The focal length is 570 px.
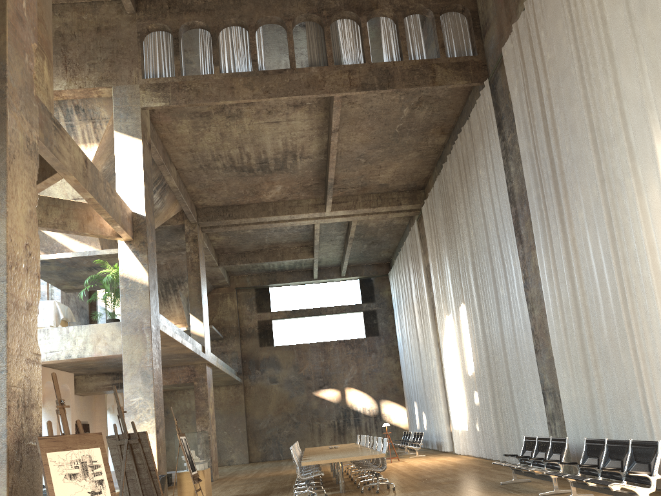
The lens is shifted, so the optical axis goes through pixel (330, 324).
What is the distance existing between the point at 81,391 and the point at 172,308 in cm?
742

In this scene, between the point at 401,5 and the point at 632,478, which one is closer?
the point at 632,478

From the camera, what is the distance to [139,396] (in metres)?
11.6

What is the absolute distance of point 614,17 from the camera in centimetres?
781

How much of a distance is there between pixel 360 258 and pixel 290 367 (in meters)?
6.50

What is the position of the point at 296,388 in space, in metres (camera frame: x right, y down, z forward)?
(-1.70, 3.19, 28.40)

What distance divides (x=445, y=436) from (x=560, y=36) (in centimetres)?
1384

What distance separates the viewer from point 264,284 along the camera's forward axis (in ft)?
95.0

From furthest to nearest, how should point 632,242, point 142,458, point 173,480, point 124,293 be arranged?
point 173,480
point 124,293
point 632,242
point 142,458

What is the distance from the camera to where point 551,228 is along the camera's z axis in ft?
33.7

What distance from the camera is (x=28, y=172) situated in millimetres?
5551

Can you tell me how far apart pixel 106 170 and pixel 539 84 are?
409 inches

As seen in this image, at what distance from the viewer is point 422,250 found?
21142 millimetres

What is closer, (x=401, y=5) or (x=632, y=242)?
(x=632, y=242)

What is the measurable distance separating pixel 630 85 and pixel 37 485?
8511 millimetres

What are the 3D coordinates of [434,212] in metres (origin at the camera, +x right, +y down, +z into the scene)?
(3.41, -3.68, 18.54)

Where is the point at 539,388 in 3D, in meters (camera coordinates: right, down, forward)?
(4.28, 1.30, 11.58)

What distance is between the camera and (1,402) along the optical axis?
4776mm

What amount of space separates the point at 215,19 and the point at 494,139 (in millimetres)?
7002

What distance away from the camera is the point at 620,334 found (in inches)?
331

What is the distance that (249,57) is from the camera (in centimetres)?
1337

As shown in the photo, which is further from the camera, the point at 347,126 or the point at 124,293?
the point at 347,126

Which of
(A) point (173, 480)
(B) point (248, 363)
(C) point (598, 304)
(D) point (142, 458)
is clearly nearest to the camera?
(D) point (142, 458)
